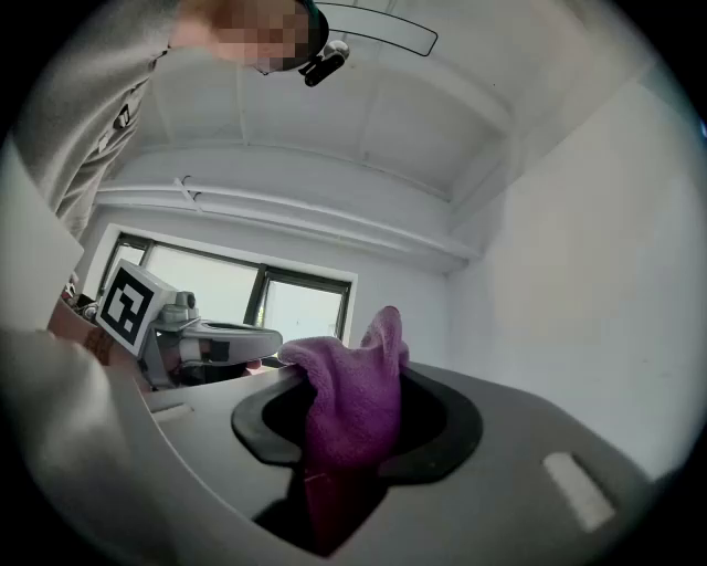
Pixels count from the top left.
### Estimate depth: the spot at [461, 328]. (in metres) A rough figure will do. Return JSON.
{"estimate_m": 1.39}

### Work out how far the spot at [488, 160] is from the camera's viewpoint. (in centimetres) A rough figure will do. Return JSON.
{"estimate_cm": 125}

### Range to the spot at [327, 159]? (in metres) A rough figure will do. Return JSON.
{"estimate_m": 1.70}

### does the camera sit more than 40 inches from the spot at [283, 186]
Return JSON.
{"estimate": true}

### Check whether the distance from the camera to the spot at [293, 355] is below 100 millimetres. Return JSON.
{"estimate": true}

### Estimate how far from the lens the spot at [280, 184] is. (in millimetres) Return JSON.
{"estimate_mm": 1475}

